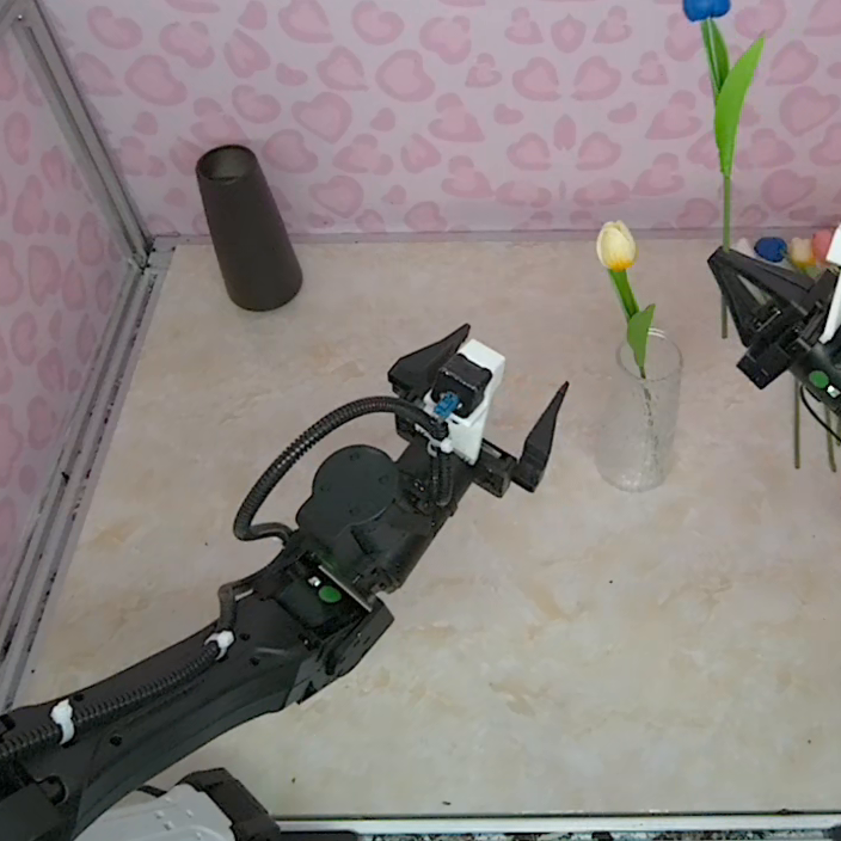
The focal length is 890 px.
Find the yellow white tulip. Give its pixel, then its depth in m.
(617, 246), 0.798 m
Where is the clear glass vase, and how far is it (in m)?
(639, 424), 0.897 m
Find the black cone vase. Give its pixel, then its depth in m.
(261, 270), 1.116 m
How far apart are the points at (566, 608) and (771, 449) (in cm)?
30.1
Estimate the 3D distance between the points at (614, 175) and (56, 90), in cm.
68.3
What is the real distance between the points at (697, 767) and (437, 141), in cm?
75.9
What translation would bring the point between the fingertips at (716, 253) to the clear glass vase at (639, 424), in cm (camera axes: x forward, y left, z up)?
16.6, 4.0, -16.0
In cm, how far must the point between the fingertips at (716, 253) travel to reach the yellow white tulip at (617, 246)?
10.0
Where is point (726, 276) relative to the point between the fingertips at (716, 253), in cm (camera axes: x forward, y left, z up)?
-0.2, -0.8, -1.9
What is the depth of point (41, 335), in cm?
103.9
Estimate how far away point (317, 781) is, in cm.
80.1
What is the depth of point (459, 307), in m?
1.158
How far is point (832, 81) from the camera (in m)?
1.085
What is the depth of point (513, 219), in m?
1.238
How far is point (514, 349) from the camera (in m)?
1.110
